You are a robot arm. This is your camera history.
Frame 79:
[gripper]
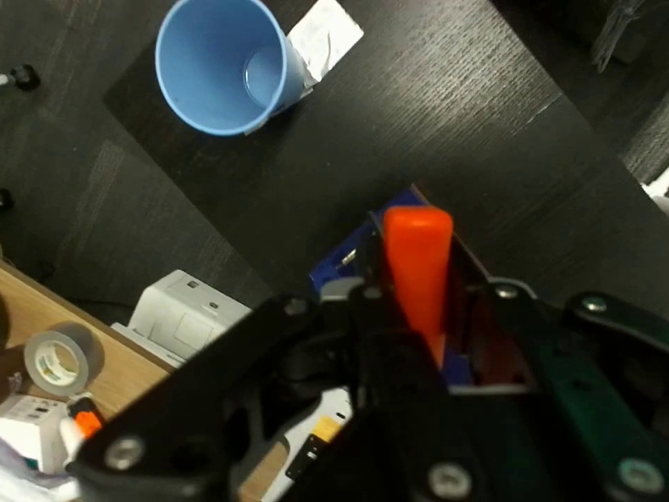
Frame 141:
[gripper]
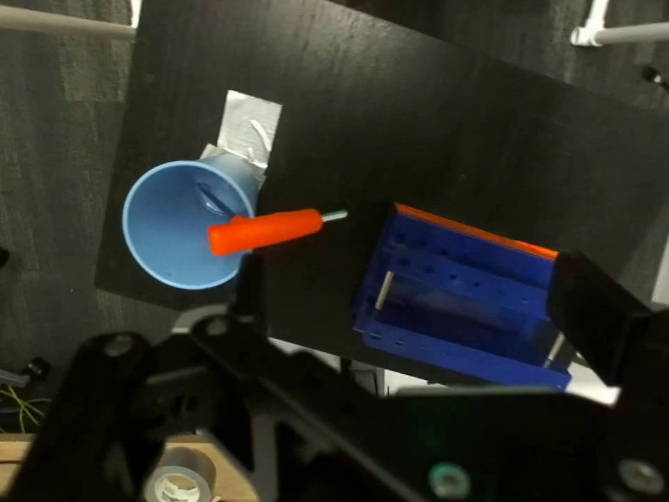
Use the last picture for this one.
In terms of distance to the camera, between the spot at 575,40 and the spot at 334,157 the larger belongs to the spot at 575,40.
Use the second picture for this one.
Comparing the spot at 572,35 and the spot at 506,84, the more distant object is the spot at 572,35.
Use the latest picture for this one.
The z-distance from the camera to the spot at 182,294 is 0.515 metres.
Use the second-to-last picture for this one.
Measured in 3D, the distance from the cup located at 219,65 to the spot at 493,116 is 0.235 metres.
